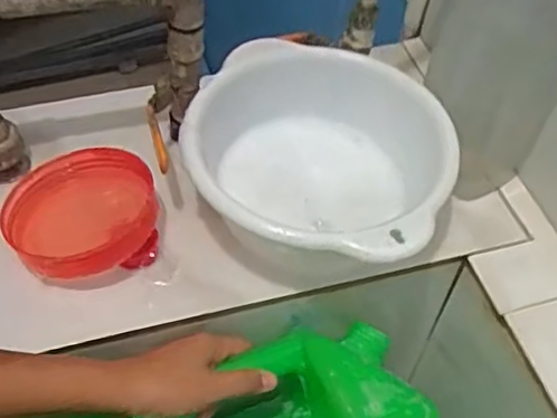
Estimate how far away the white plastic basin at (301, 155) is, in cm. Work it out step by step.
Endpoints: (180, 155), (459, 155)
True span ~ 22.5 cm
Apparent span = 459 - 180 = 279 px
Focal length ~ 670 px
Distance from the camera = focal length * true span / apparent span = 670 * 22.5 / 279 = 54.0 cm
